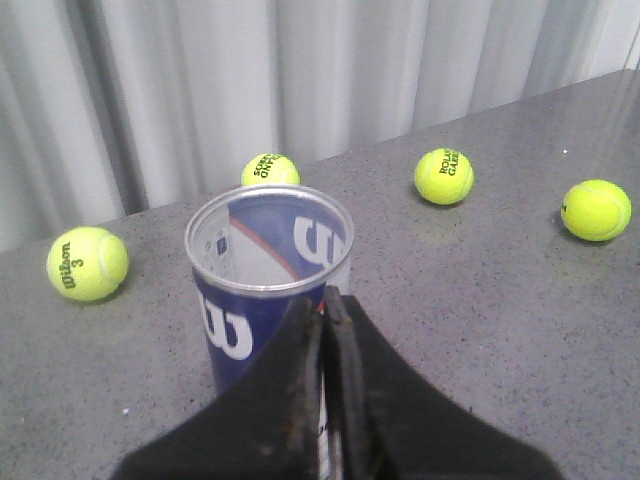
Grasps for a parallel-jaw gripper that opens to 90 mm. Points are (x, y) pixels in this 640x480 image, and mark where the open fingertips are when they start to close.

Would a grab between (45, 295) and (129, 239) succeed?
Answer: Yes

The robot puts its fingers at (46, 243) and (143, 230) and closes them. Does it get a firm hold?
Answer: No

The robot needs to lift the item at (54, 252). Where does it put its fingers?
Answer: [[36, 284], [139, 249]]

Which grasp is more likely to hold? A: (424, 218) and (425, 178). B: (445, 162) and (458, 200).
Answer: B

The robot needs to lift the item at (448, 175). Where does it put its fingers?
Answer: [[408, 180], [480, 179]]

